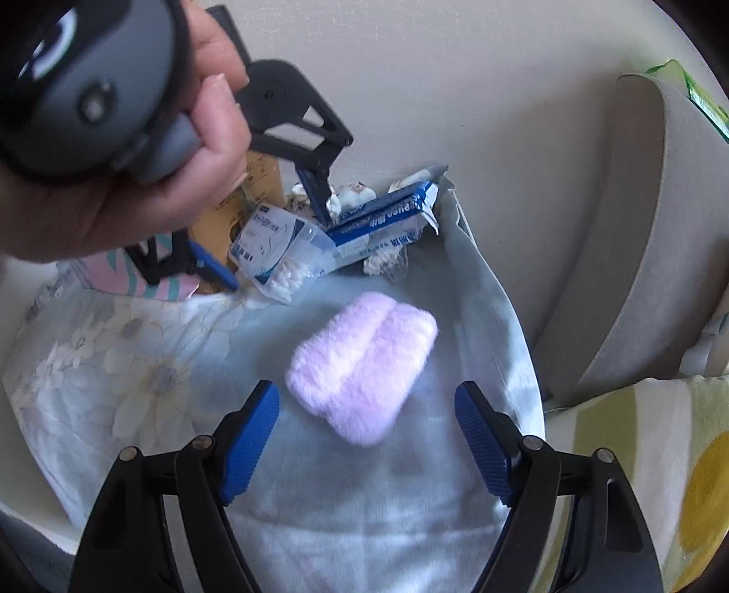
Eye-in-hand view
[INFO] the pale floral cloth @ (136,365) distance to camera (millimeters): 157
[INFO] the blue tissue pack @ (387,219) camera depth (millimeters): 185
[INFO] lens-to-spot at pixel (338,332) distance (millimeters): 130
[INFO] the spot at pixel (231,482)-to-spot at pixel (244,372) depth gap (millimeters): 94
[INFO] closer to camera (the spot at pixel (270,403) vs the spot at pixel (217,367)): spot at pixel (270,403)
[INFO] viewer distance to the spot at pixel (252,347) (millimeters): 171
